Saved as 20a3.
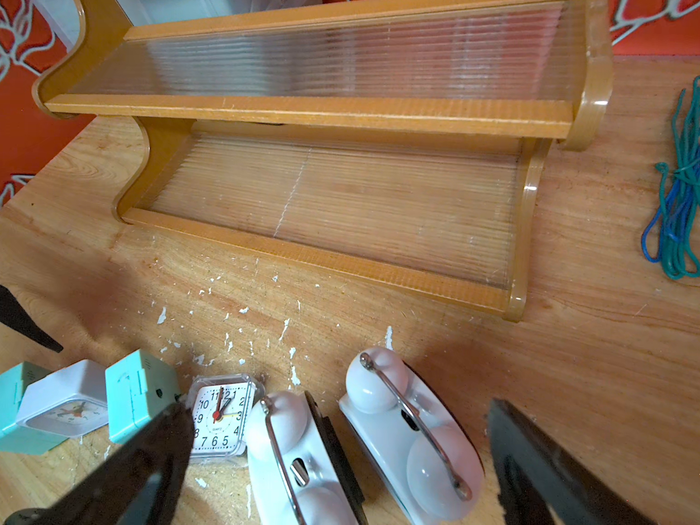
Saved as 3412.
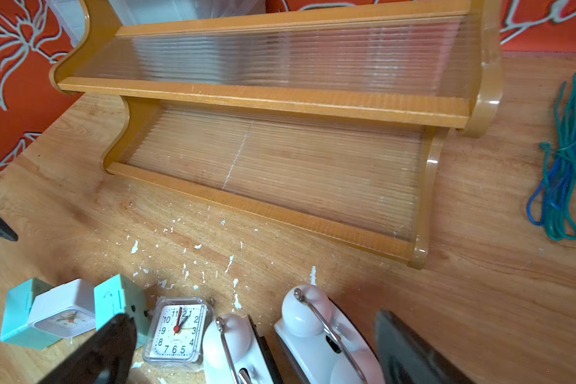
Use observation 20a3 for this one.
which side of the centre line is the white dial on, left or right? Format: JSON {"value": "left"}
